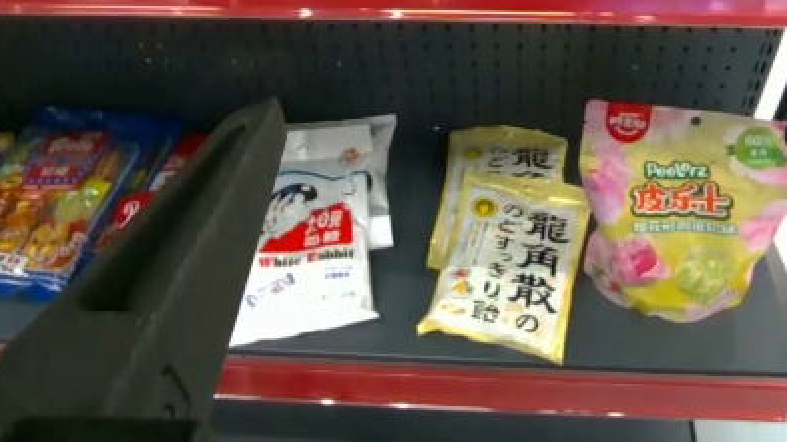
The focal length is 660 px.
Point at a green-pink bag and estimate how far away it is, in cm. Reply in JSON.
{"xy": [688, 216], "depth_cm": 54.5}
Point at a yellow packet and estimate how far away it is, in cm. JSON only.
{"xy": [515, 263], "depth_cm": 62.4}
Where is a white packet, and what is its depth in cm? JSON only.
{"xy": [315, 253], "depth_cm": 62.3}
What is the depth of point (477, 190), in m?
0.688
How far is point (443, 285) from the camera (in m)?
0.609
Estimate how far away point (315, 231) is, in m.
0.634
